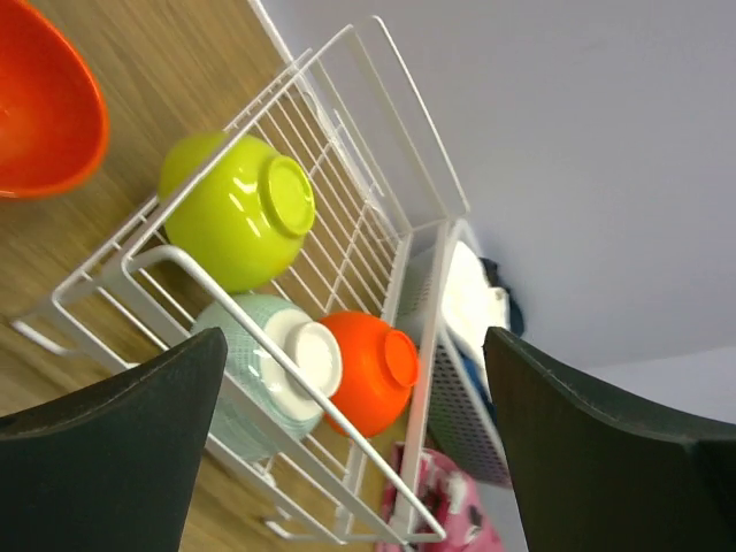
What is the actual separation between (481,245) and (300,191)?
0.459 metres

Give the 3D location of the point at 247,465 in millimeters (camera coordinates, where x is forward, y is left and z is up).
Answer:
(270, 74, -112)

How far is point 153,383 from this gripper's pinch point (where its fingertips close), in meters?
0.065

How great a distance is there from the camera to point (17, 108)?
0.233 m

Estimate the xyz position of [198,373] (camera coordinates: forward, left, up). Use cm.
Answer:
(12.6, 4.8, -2.7)

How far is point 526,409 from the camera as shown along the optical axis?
0.108 metres

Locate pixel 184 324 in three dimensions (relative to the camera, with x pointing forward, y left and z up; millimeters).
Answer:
(325, 135, -34)

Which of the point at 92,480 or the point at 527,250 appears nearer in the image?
the point at 92,480

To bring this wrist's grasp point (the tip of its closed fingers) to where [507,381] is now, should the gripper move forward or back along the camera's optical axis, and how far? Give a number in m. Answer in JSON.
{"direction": "back", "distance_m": 0.027}

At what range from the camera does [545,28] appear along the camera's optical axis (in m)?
0.497

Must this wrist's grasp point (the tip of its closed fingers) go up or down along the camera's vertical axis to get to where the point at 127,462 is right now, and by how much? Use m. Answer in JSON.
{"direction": "down", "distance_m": 0.017}

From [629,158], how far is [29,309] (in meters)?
0.628

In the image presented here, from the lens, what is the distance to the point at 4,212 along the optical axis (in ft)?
0.795

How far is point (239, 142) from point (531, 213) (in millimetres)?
487

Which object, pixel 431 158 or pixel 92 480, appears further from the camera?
pixel 431 158

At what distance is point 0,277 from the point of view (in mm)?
234

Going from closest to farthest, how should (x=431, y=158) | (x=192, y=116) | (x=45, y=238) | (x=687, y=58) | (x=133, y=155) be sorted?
(x=45, y=238), (x=133, y=155), (x=192, y=116), (x=687, y=58), (x=431, y=158)

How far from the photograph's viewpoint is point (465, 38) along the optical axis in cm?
52.2

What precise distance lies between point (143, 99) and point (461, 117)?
1.262 feet

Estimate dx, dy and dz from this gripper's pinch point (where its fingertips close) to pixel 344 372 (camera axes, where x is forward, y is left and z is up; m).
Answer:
(0.197, 0.014, -0.052)

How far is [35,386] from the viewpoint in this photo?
0.235 metres

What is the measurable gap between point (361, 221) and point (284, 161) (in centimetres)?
32.9

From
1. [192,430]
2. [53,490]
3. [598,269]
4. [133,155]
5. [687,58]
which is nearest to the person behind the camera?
[53,490]

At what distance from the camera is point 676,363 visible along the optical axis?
2.419ft

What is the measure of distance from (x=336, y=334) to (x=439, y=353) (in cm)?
17.7

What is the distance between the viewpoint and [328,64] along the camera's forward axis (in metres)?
0.573

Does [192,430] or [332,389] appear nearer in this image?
[192,430]
